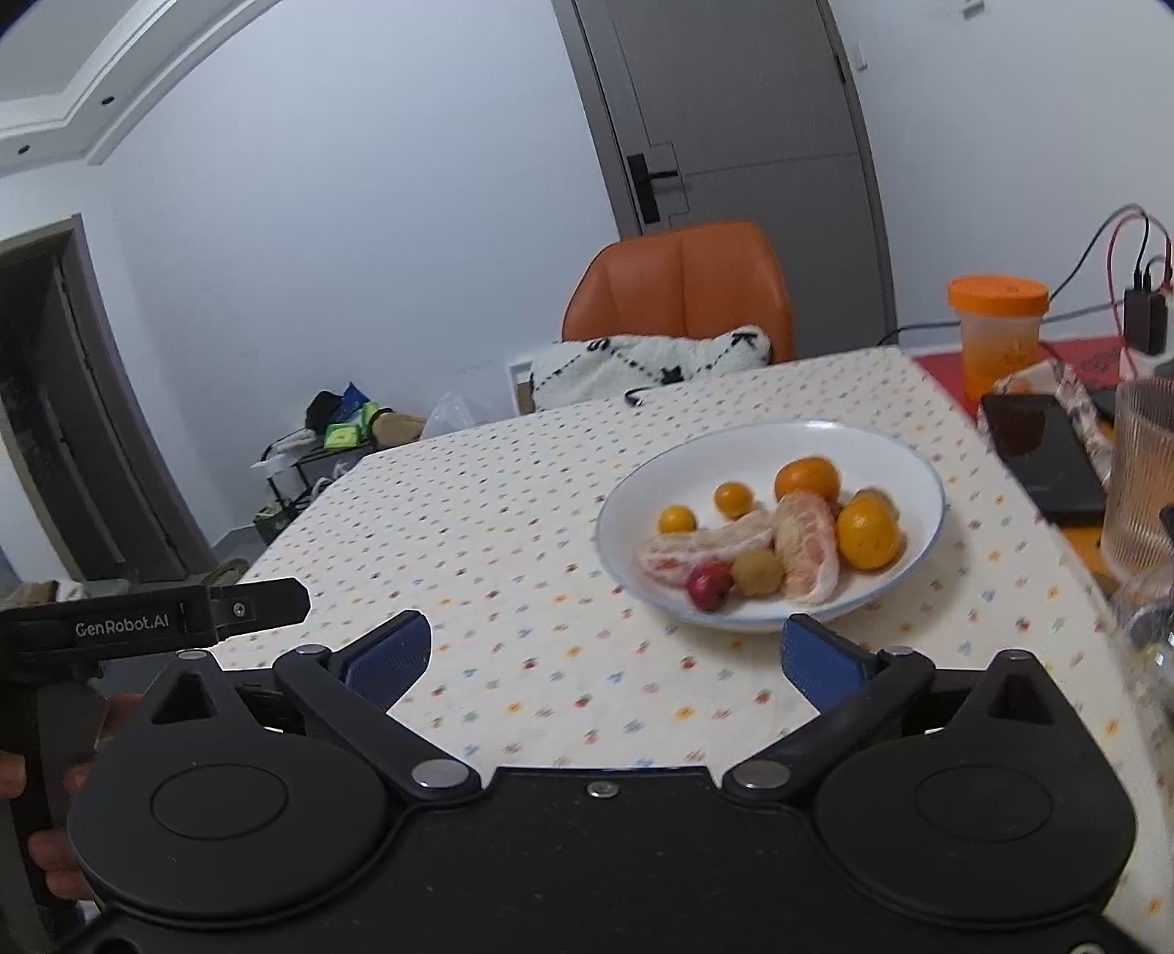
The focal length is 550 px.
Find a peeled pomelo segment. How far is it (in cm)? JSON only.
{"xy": [805, 528], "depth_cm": 28.1}
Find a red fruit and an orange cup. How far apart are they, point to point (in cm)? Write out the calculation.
Red fruit: at (711, 581), depth ≈ 27.9 cm
Orange cup: at (1000, 312), depth ≈ 35.7 cm
Offset across the image ≈ 34.1 cm
Depth offset = 35.7 - 27.9 = 7.8 cm
Total distance = sqrt(offset across the image^2 + depth offset^2) = sqrt(34.1^2 + 7.8^2) = 35.0 cm
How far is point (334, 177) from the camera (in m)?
1.62
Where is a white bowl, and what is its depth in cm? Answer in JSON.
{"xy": [687, 475], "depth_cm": 38.6}
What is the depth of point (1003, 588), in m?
0.23
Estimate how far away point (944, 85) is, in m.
0.82
